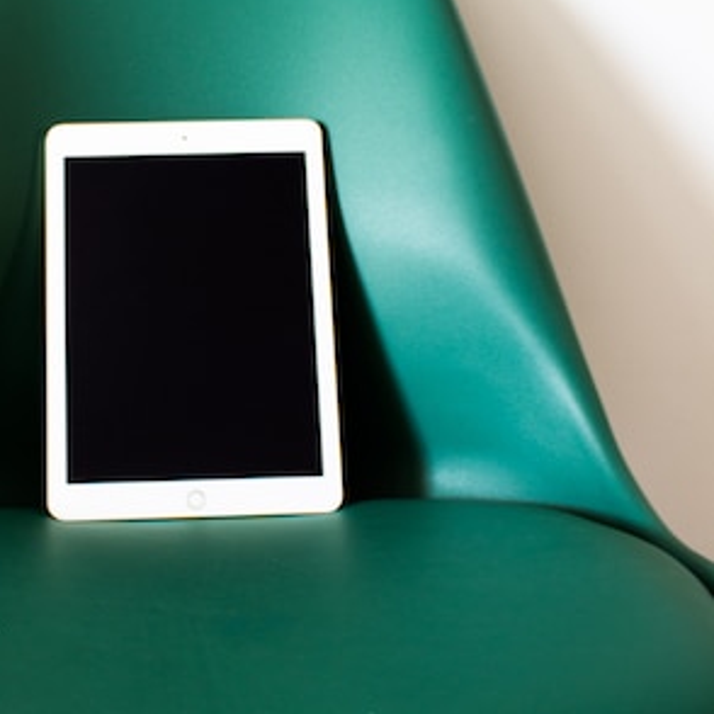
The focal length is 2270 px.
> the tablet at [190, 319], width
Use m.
0.163 m.
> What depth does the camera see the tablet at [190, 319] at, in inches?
51.4 in.
